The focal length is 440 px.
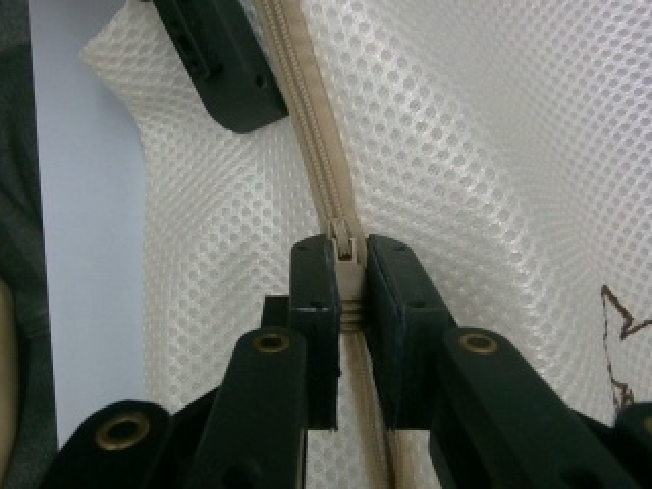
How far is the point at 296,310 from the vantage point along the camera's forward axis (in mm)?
74

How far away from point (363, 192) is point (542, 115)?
9.1 cm

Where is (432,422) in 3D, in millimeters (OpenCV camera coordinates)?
(18, 29, 74)

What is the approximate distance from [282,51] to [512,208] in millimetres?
72

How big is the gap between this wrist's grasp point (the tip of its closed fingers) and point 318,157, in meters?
0.029

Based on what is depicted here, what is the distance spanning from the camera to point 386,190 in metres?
0.105

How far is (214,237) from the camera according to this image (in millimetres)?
136

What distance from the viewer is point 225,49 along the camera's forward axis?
0.129m

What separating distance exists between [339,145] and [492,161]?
0.145 feet

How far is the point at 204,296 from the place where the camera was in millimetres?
123

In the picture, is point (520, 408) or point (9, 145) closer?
point (520, 408)

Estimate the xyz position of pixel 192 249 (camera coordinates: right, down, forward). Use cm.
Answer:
(-4.2, 0.2, 13.7)

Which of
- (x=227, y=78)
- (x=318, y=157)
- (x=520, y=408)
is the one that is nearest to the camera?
(x=520, y=408)

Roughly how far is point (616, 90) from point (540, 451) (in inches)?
6.00

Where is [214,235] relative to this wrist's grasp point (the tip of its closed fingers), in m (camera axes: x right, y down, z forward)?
(-0.039, -0.009, 0.023)

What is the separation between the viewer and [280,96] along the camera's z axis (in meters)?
0.124

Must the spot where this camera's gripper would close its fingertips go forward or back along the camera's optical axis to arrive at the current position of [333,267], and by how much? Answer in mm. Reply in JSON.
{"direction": "back", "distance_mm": 25}

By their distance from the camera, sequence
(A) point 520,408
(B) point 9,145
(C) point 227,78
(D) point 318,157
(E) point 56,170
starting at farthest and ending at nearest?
(B) point 9,145, (E) point 56,170, (C) point 227,78, (D) point 318,157, (A) point 520,408

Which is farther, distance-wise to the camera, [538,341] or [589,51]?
[589,51]

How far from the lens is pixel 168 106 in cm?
15.0

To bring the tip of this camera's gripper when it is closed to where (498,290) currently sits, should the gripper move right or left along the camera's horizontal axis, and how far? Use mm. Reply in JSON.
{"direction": "right", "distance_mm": 41}

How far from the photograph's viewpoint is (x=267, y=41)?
111mm

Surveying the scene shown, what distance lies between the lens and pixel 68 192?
151mm

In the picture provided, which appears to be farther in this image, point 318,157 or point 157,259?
point 157,259

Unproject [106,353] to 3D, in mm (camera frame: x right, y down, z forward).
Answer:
(-72, 36, 142)

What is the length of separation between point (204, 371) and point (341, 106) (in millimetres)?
76
